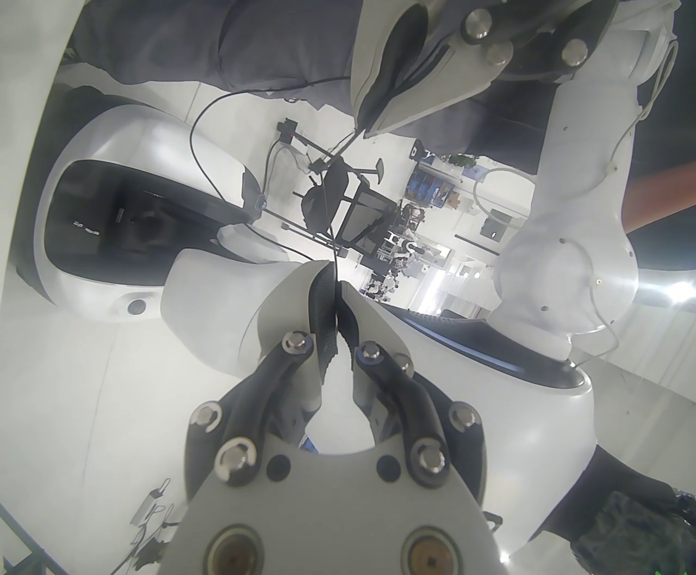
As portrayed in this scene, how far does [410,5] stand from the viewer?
6.9cm

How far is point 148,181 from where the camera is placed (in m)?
0.644

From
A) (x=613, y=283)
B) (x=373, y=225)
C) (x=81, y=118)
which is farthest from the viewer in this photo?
(x=373, y=225)

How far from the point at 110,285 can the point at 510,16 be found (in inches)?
34.87

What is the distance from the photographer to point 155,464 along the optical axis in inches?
71.01

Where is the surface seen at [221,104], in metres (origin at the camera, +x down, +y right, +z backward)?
(-0.751, -0.479, -1.031)

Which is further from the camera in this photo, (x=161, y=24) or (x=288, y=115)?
(x=288, y=115)

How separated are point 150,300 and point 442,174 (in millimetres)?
4409

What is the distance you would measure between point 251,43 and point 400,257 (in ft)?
12.779

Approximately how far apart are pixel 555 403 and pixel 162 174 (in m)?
0.838

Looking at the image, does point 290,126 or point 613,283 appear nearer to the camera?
point 613,283

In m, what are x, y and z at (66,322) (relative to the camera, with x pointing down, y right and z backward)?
(0.130, -1.007, -0.902)

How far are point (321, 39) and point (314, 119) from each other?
1.534 meters

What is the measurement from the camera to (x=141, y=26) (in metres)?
0.409

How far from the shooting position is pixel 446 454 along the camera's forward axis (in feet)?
0.197

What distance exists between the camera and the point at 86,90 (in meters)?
0.530

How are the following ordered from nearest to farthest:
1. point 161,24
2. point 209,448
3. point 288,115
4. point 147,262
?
point 209,448 → point 161,24 → point 147,262 → point 288,115

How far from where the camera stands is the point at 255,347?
37.1 centimetres

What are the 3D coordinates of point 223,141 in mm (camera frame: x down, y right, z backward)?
(-653, -512, -1138)

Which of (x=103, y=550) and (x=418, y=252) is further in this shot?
(x=418, y=252)

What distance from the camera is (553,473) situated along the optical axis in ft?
0.772

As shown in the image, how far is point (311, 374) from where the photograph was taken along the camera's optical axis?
0.291ft

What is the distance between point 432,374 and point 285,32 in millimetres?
561
